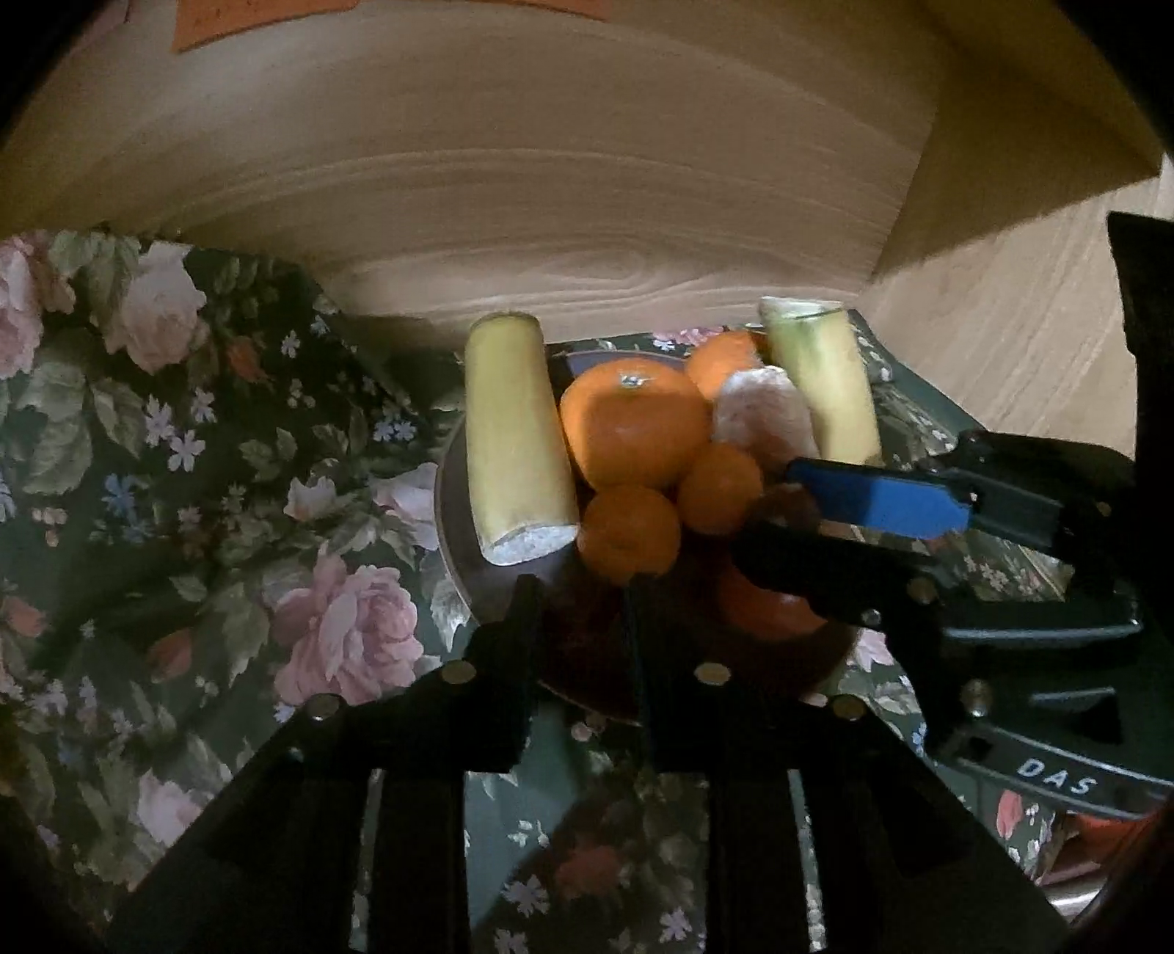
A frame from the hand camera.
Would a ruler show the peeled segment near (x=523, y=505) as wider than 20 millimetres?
Yes.
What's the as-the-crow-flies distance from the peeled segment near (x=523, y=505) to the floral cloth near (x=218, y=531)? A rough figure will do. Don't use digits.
One hundred twenty-seven millimetres.
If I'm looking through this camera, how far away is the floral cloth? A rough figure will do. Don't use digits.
One hundred thirty-three millimetres.
